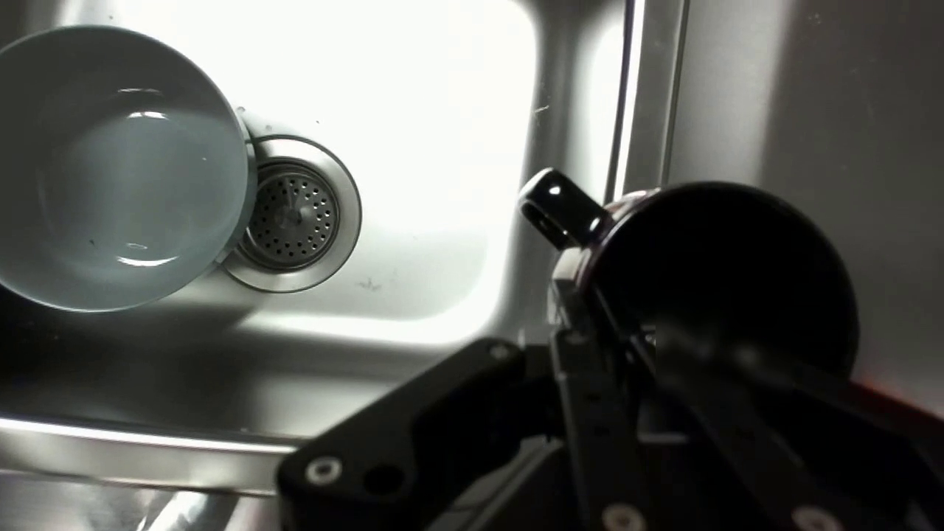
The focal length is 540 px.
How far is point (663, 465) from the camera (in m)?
0.09
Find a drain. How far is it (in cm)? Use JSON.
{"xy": [291, 218], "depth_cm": 41.3}
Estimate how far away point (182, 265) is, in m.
0.38
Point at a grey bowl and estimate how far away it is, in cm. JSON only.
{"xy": [125, 177], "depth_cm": 39.8}
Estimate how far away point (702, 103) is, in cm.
28.8
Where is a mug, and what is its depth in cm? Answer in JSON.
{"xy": [726, 258], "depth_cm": 19.3}
